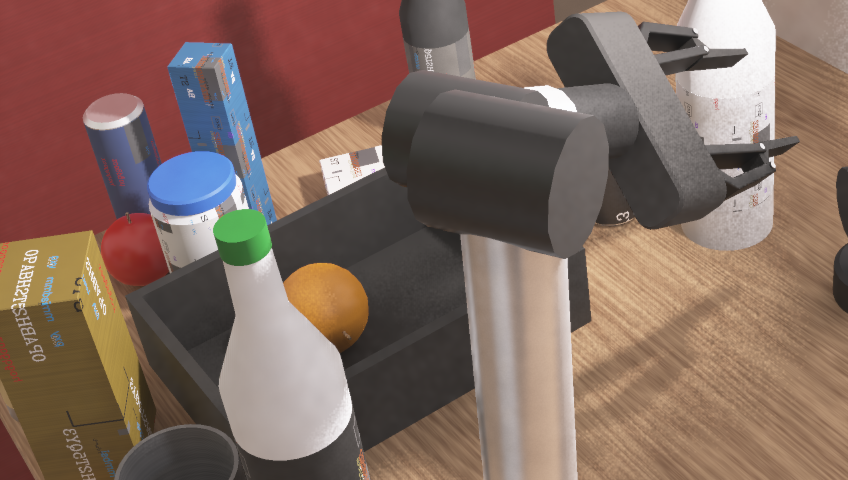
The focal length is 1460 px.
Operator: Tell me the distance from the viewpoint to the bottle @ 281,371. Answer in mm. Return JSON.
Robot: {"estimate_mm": 850}
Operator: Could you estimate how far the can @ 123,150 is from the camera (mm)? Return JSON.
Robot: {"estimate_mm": 1251}
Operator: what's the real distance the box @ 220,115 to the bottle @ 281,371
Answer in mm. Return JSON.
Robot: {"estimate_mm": 399}
